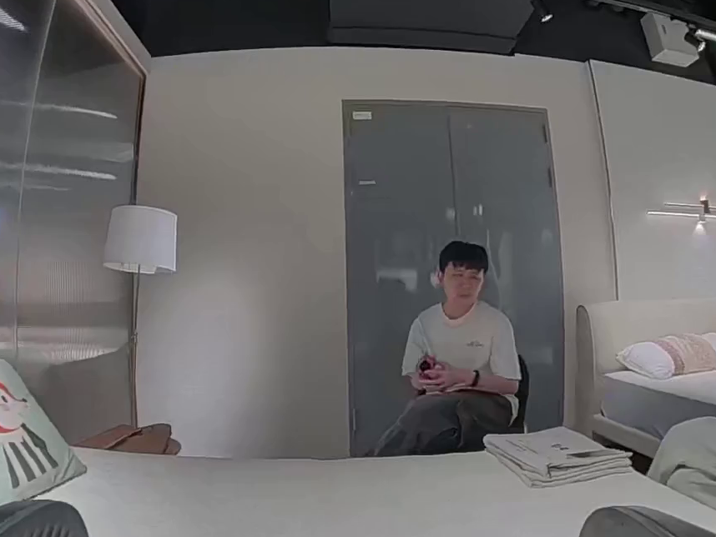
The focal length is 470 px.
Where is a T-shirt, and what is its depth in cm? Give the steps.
Position in the image: (480, 339)
Endpoints: (408, 336), (514, 341)
Size in the image = sqrt((514 - 408)^2 + (341 - 336)^2) = 106 px
True size: about 46.2 cm
Distance = focal length * true size / size in the image = 470 * 46.2 / 106 = 204.8 cm
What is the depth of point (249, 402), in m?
2.84
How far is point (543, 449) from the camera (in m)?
1.14
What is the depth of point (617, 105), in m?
3.00
